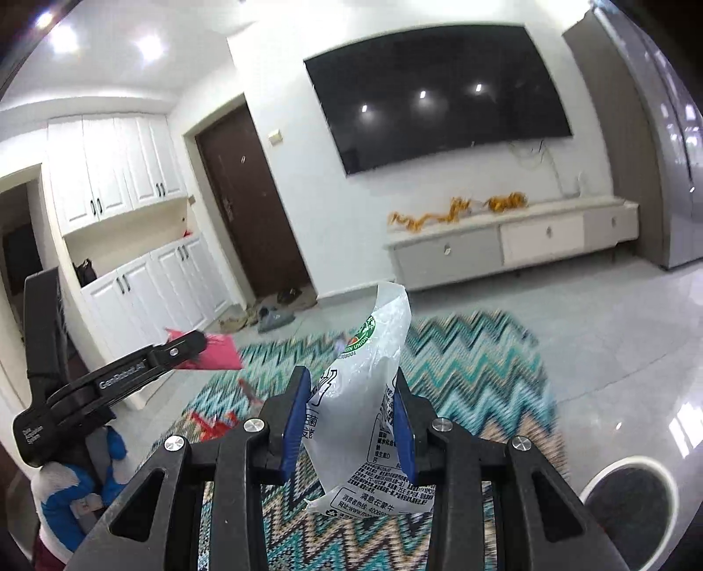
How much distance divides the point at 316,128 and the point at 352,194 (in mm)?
505

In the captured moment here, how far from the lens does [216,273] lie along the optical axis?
250.2 centimetres

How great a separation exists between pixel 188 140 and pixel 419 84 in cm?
224.8

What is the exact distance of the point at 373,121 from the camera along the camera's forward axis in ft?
4.253

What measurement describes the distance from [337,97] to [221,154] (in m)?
1.537

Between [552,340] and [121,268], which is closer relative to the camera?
[552,340]

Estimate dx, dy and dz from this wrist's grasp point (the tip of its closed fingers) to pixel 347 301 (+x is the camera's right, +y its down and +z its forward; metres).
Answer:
(0.000, -0.070, 1.807)

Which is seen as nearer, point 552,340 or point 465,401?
point 465,401

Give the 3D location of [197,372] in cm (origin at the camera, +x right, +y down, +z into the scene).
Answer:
(-107.6, 47.7, 168.8)

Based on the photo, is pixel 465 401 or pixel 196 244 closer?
pixel 465 401

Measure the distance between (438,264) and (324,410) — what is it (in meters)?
1.400

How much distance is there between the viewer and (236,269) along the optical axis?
257.7 cm

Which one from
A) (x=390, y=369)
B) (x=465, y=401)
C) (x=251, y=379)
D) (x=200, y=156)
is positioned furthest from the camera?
(x=200, y=156)

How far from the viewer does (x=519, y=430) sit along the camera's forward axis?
21.1 centimetres

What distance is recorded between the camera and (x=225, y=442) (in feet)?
0.217

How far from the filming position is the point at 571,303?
1007 millimetres

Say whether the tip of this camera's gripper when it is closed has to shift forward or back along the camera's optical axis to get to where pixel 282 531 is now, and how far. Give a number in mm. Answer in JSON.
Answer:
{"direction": "forward", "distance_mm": 64}

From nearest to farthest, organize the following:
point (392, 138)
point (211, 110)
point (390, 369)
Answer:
point (390, 369) → point (392, 138) → point (211, 110)

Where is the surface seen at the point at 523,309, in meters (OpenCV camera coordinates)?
(0.874, 0.018, 1.133)

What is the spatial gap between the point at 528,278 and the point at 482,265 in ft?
1.164

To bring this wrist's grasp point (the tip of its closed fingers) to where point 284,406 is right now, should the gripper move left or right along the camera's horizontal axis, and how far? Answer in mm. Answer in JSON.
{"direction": "left", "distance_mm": 23}

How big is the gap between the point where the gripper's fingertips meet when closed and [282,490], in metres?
0.215

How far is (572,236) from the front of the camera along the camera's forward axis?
1127 millimetres

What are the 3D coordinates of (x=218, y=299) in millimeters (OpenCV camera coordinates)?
(-1272, -68, 2468)

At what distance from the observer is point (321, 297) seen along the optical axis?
6.500ft

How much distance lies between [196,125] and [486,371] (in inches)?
114.25

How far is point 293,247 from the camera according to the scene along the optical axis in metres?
2.466
